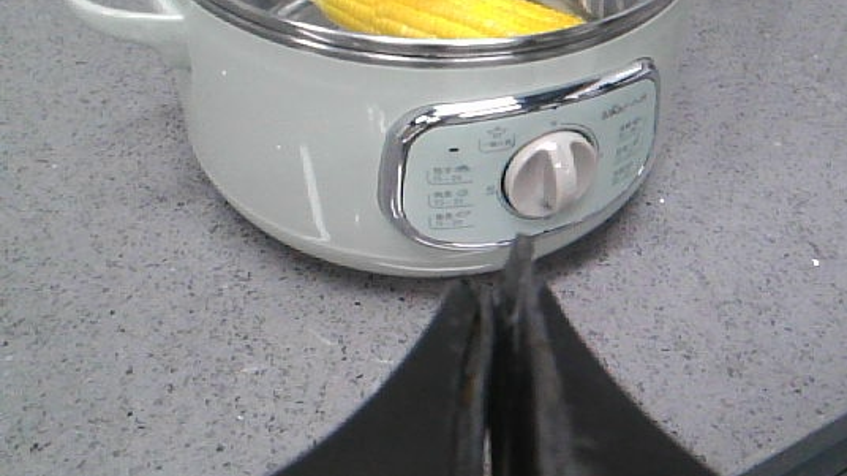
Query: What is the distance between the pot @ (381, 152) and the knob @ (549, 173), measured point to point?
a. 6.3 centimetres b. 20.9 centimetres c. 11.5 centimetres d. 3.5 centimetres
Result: a.
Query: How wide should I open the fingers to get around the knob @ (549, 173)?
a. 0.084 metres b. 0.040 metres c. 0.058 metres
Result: b.
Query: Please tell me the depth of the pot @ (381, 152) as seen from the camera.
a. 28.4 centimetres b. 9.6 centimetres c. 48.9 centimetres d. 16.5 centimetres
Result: a.
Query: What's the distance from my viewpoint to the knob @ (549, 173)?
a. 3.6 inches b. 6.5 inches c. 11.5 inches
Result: c.
